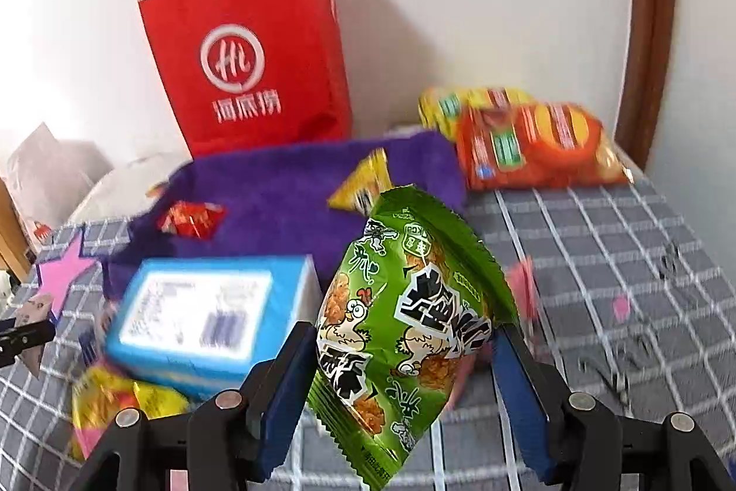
Switching this landscape shot to portrait by rotating it 90 degrees to the left, is the yellow snack packet at [367, 181] above or below the blue tissue pack at [194, 324]? Answer: Above
If this photo were printed mirror-reversed across a two-page spread, which page would the orange chip bag at [530, 144] be on, left or right? Answer: Left
Sorting the blue tissue pack at [194, 324] and the small red packet at [191, 221] by pixel row counted from the top, largest first, which ends up first in the list: the small red packet at [191, 221] or the blue tissue pack at [194, 324]? Answer: The blue tissue pack
With depth measured from the camera, does `depth(the green snack packet at [416, 298]) < depth(the blue tissue pack at [194, 324])` hold? Answer: Yes
Centered and lined up on top of the orange chip bag at [530, 144], would the green snack packet at [416, 298] extend past both ends of it? Answer: No
For a loop over y counting down from height-1 in top-left-origin pixel coordinates, which is reached first, the yellow snack packet at [367, 181] or the green snack packet at [416, 298]? Answer: The green snack packet
